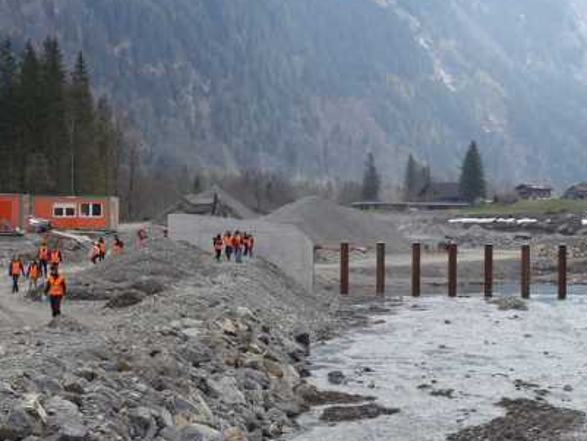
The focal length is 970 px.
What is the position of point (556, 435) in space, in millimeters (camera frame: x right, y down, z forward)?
(5421, 4428, 19983)

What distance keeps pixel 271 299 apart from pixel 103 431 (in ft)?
81.5

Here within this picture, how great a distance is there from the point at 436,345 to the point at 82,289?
12.6 m

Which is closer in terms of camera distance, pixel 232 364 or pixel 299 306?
pixel 232 364

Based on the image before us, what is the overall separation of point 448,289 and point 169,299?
3069cm

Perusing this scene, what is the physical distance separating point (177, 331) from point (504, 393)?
838cm

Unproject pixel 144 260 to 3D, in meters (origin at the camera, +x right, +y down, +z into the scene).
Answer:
(-6.13, 1.63, 39.83)

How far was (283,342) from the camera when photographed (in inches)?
1189

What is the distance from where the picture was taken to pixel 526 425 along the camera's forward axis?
20.7 meters

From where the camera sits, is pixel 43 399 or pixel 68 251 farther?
pixel 68 251

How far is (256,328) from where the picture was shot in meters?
29.8

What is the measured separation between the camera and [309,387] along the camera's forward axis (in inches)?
968

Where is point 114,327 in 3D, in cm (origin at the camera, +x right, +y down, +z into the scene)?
(-438, 262, 2379)

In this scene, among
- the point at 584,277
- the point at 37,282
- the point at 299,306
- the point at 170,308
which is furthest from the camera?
the point at 584,277

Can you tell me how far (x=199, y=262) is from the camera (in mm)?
43494

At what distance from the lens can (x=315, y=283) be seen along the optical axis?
5868 centimetres

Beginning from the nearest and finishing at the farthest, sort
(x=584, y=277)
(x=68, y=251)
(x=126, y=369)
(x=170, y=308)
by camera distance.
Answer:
(x=126, y=369)
(x=170, y=308)
(x=68, y=251)
(x=584, y=277)

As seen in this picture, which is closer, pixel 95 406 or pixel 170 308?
pixel 95 406

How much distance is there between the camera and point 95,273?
37189 millimetres

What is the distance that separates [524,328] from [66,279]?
18.4m

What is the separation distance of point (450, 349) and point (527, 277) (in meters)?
24.1

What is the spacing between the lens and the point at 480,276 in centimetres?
7208

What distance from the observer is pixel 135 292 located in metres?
31.5
